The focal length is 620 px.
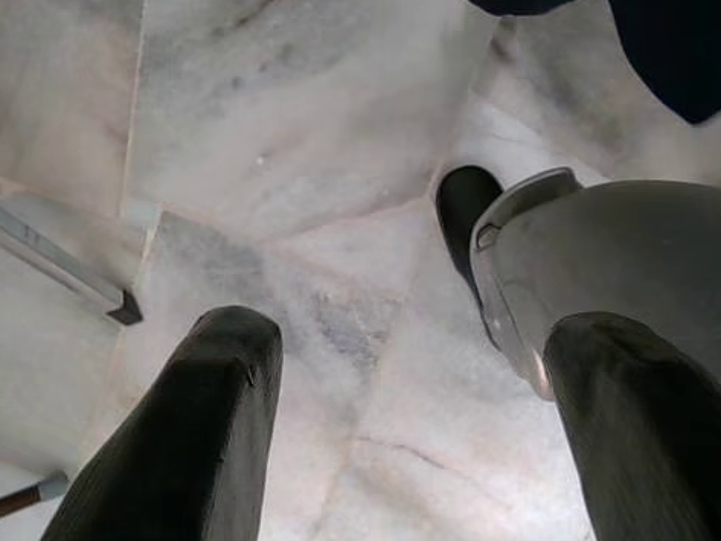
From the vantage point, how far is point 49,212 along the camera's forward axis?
636 mm

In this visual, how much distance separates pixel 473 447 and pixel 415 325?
141 millimetres

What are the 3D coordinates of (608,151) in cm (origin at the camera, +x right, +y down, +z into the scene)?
(23.3, -11.0, 57.9)

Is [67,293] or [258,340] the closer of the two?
[258,340]

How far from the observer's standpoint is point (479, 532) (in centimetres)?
64.0

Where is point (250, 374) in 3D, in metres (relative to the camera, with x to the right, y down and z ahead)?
(-0.013, 0.013, 0.077)

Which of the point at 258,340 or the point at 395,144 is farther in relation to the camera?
the point at 395,144

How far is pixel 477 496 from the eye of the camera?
635mm

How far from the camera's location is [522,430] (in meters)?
0.622

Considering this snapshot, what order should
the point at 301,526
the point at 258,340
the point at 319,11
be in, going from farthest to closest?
1. the point at 301,526
2. the point at 319,11
3. the point at 258,340

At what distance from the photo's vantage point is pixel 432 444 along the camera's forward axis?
633 millimetres

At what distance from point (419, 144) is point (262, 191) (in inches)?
6.25

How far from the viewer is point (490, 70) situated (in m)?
0.581

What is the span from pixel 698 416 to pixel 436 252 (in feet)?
1.784

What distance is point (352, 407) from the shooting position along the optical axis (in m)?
0.636

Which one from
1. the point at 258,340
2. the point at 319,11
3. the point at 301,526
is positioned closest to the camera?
the point at 258,340

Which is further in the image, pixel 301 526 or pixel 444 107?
pixel 301 526

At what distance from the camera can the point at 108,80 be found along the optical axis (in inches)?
24.18

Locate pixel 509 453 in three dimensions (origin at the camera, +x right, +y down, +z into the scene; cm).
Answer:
(15.4, 18.8, 62.6)

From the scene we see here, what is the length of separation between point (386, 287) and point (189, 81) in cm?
27.3

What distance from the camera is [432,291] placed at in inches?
24.13

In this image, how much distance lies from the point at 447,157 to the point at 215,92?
0.230m

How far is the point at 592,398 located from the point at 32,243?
533 millimetres
